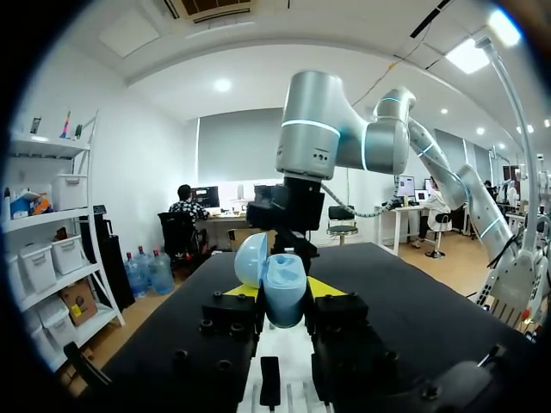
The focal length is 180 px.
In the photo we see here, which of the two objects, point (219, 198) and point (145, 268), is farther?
point (219, 198)

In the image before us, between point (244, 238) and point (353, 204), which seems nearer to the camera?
point (244, 238)

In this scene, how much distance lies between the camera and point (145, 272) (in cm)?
146.5

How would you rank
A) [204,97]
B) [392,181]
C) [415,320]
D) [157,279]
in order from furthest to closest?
1. [392,181]
2. [204,97]
3. [157,279]
4. [415,320]

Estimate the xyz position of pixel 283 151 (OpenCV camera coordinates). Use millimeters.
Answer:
(-1, -87, 259)

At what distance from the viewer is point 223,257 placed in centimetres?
65.9

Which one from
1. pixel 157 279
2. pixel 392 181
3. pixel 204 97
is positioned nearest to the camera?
pixel 157 279

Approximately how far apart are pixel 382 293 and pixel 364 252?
29.5cm

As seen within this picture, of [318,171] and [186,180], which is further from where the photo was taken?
[186,180]

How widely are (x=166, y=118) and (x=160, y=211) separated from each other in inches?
58.94

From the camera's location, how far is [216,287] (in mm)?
418

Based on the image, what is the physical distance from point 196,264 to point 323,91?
2.20 meters

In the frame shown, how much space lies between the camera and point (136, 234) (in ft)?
5.42

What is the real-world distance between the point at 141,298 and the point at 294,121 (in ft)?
6.98

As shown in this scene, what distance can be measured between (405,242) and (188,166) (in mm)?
4107

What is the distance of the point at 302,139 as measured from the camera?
0.784 feet

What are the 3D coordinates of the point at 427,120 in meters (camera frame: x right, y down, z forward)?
(3.015, -1.877, 2.575)

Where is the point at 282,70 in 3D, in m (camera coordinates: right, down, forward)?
(-0.017, -1.702, 1.745)

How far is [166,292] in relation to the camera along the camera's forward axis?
150.2 centimetres

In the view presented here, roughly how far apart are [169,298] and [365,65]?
2.59m

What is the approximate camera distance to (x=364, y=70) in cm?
160.6

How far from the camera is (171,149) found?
2.44 meters

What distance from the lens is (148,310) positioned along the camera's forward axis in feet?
3.76
